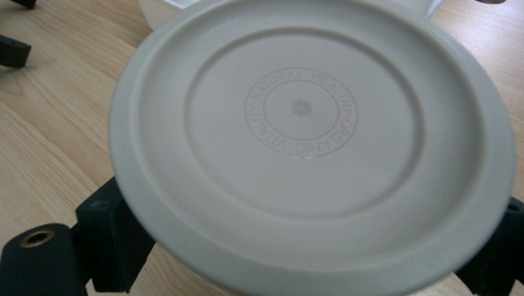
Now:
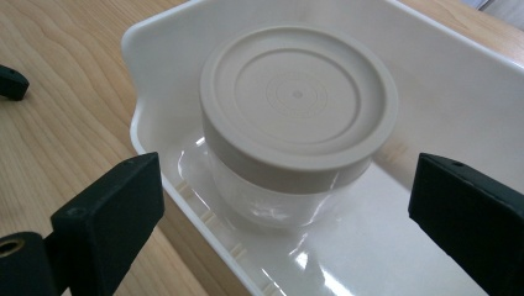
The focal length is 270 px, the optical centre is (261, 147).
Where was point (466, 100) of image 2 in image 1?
out of view
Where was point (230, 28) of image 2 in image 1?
out of view
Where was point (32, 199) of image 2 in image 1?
[60, 55]
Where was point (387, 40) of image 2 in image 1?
out of view
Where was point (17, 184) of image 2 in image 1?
[46, 50]
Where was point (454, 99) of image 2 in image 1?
out of view
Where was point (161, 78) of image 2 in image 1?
out of view
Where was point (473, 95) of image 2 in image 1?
out of view
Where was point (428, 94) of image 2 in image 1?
out of view
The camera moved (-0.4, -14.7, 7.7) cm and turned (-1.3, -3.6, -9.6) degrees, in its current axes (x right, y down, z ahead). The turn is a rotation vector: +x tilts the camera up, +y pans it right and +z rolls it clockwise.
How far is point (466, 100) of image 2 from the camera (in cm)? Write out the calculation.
Match in image 1: out of view, so can't triangulate
Estimated depth ~ 13.9 cm
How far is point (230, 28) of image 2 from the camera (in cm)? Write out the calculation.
Match in image 1: out of view, so can't triangulate
Estimated depth ~ 15.4 cm
